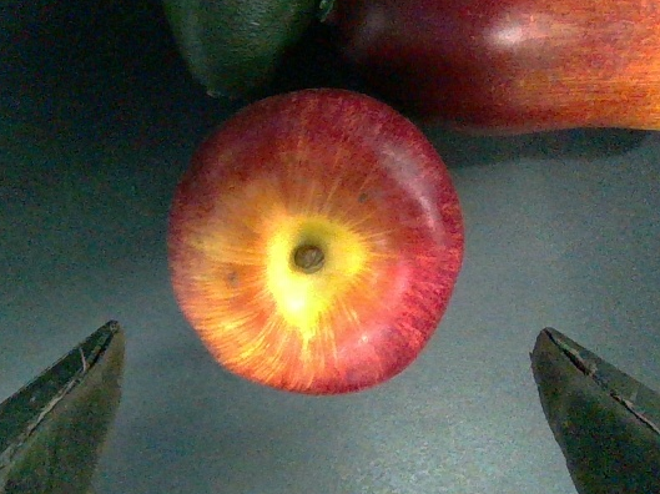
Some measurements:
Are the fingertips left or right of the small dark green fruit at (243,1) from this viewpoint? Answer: right
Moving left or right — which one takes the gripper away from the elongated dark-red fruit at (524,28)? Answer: left
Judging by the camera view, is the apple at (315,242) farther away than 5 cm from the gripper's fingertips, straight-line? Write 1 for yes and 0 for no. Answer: 0
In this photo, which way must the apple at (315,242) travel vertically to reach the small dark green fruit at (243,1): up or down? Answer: up
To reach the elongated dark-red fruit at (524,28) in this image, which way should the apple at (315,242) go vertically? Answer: up
